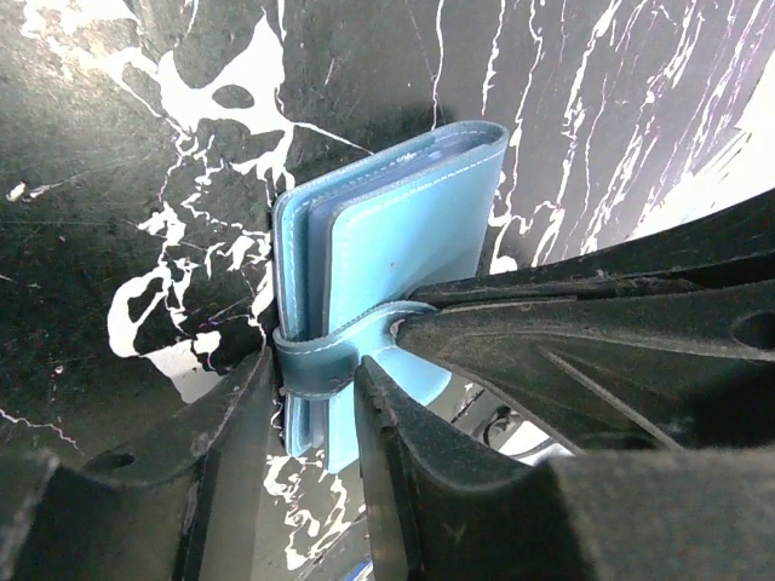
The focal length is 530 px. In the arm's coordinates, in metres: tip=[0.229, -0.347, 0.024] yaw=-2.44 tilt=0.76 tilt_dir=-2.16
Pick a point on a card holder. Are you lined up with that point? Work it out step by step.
Card holder: pixel (380, 224)
Spot straight below the gripper: (307, 357)
Offset right in the image: about 0.017 m
Offset up in the image: about 0.040 m
Image right, in the arm's axes = (cos(yaw), sin(yaw)) = (cos(-2.44), sin(-2.44)) = (-0.764, -0.645)
Image up, in the arm's axes = (-sin(yaw), cos(yaw)) = (0.645, -0.764)
Move = offset right * image right + offset up * image up = 0.017 * (-0.764, -0.645) + 0.040 * (0.645, -0.764) = (0.013, -0.042) m
Goal = tip + move = (0.229, -0.347) + (0.013, -0.042) = (0.242, -0.389) m
Distance to move = sqrt(0.013^2 + (-0.042)^2) = 0.044 m
Lined up (within 0.02 m)? 0.044 >= 0.02, so no
